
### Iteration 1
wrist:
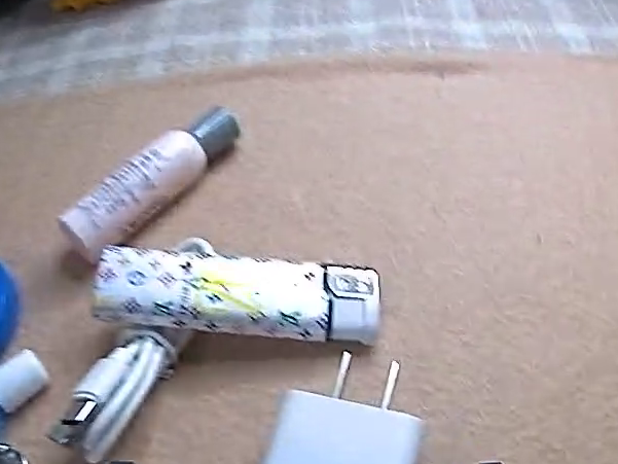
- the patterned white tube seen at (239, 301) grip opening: 2.1 centimeters

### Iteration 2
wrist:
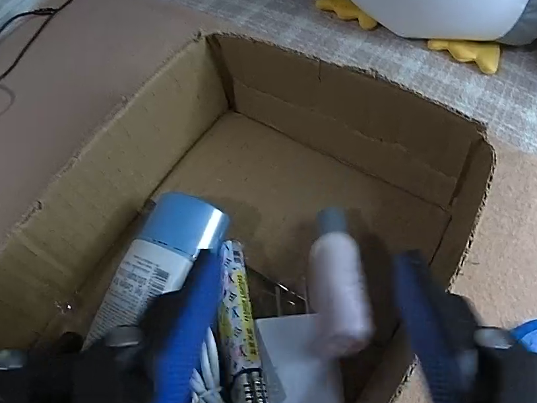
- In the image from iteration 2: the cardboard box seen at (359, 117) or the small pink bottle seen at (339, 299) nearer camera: The small pink bottle
